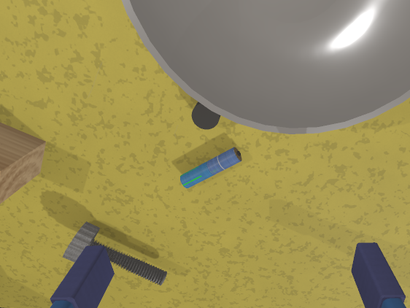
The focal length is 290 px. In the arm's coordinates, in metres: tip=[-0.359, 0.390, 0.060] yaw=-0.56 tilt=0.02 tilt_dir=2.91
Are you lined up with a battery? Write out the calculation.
Battery: at (211, 168)
Spot straight below the gripper: (240, 159)
Error right in the image ≈ -0.018 m
Error up in the image ≈ -0.001 m
Image right, in the arm's axes = (cos(yaw), sin(yaw)) = (cos(-0.56), sin(-0.56)) = (0.847, -0.531)
Image up, in the arm's axes = (-sin(yaw), cos(yaw)) = (0.531, 0.847)
Move = error right · image right + error up · image up = -0.018 · (0.847, -0.531) + (-0.001) · (0.531, 0.847) = (-0.016, 0.009) m
Target = tip + move = (-0.359, 0.390) + (-0.016, 0.009) = (-0.375, 0.399) m
Length of the move = √((-0.016)² + 0.009²) = 0.018 m
Lined up (within 0.02 m)? 0.018 < 0.02, so yes
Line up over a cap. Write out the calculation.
Cap: at (204, 117)
Spot straight below the gripper: (240, 159)
Error right in the image ≈ -0.019 m
Error up in the image ≈ 0.035 m
Image right, in the arm's axes = (cos(yaw), sin(yaw)) = (cos(-0.56), sin(-0.56)) = (0.847, -0.531)
Image up, in the arm's axes = (-sin(yaw), cos(yaw)) = (0.531, 0.847)
Move = error right · image right + error up · image up = -0.019 · (0.847, -0.531) + 0.035 · (0.531, 0.847) = (0.002, 0.040) m
Target = tip + move = (-0.359, 0.390) + (0.002, 0.040) = (-0.357, 0.430) m
Length of the move = √(0.002² + 0.040²) = 0.040 m
Lined up before moving (within 0.02 m)? 0.040 ≥ 0.02, so no
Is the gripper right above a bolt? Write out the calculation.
Bolt: at (114, 256)
Spot straight below the gripper: (240, 159)
Error right in the image ≈ -0.099 m
Error up in the image ≈ -0.074 m
Image right, in the arm's axes = (cos(yaw), sin(yaw)) = (cos(-0.56), sin(-0.56)) = (0.847, -0.531)
Image up, in the arm's axes = (-sin(yaw), cos(yaw)) = (0.531, 0.847)
Move = error right · image right + error up · image up = -0.099 · (0.847, -0.531) + (-0.074) · (0.531, 0.847) = (-0.123, -0.010) m
Target = tip + move = (-0.359, 0.390) + (-0.123, -0.010) = (-0.482, 0.380) m
Length of the move = √((-0.123)² + (-0.010)²) = 0.123 m
Lined up (within 0.02 m)? 0.123 ≥ 0.02, so no
